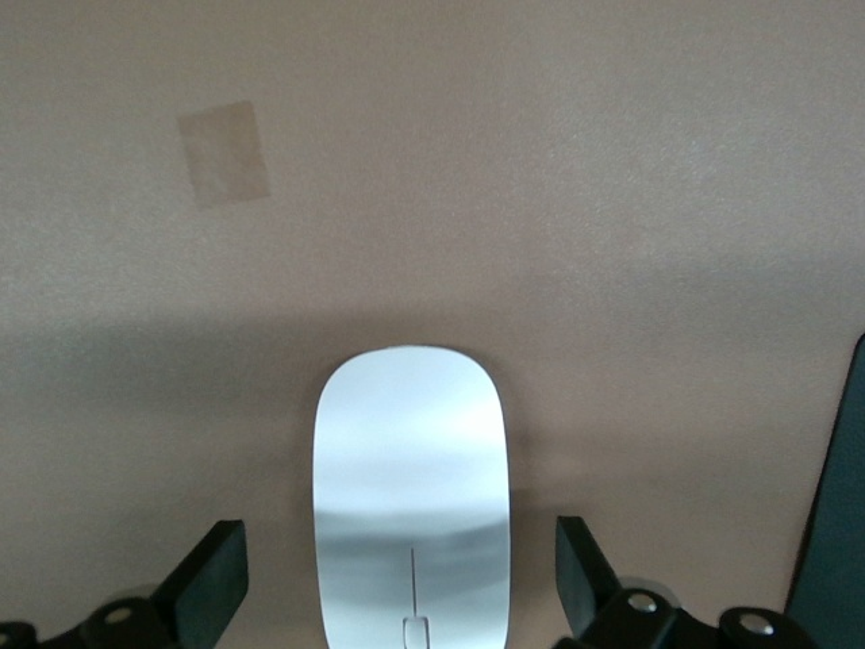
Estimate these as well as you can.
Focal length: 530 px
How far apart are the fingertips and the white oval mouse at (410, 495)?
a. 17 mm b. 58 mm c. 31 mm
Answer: a
